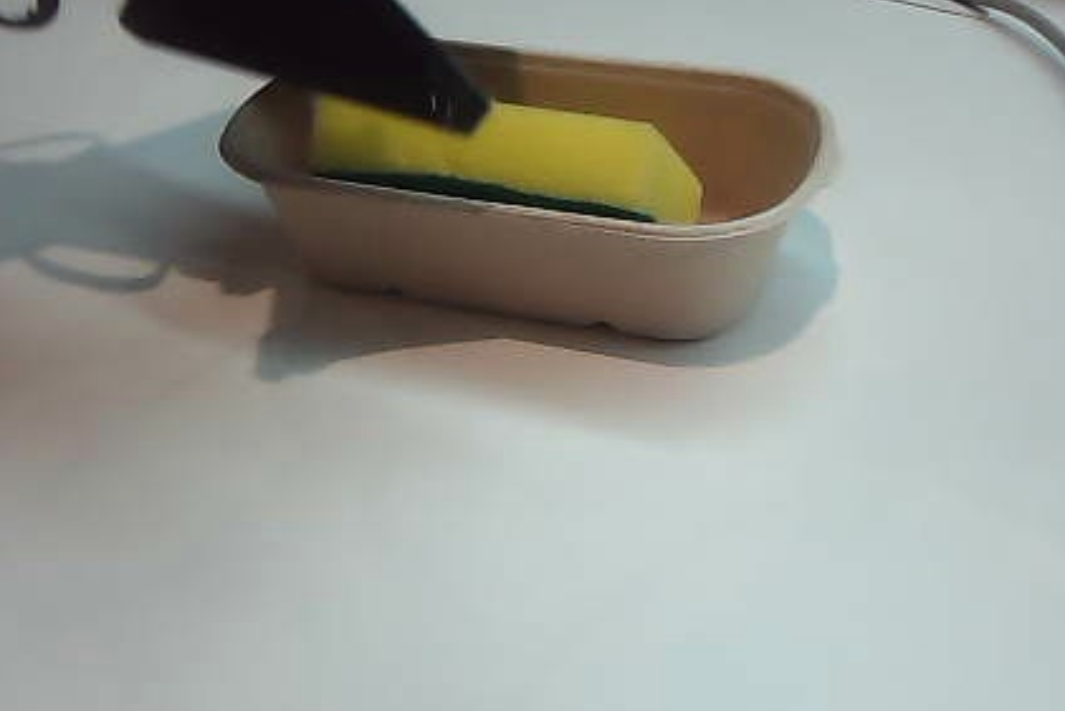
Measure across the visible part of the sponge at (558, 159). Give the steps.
Real size ≈ 11.7 cm
Endpoints: (315, 127), (696, 178)
Size in the image = √((696 - 315)² + (178 - 127)²) = 384 px
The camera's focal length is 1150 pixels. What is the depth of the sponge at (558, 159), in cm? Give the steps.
Depth = focal length · real size / size in the image = 1150 · 11.7 / 384 = 35.0 cm
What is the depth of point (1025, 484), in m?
0.304
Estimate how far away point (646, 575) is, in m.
0.278
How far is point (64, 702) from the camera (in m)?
0.250
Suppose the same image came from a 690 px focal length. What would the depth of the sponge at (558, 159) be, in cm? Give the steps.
Depth = focal length · real size / size in the image = 690 · 11.7 / 384 = 21.0 cm
